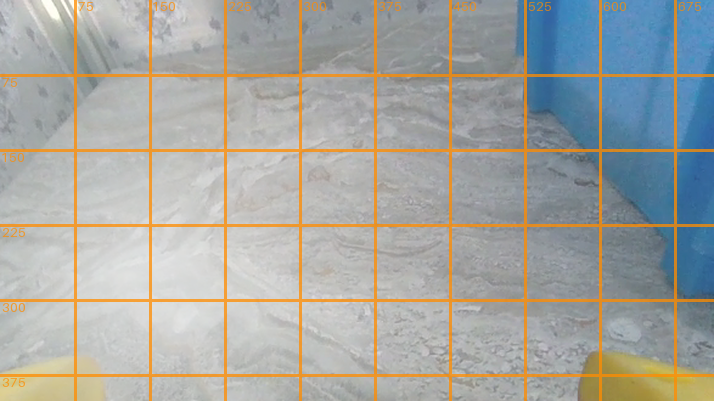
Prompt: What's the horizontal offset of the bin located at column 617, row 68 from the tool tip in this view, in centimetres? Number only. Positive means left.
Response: -11.5

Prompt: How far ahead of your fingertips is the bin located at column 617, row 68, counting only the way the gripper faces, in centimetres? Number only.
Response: 13.1

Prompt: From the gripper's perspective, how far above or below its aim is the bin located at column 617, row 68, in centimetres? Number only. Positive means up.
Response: +3.8

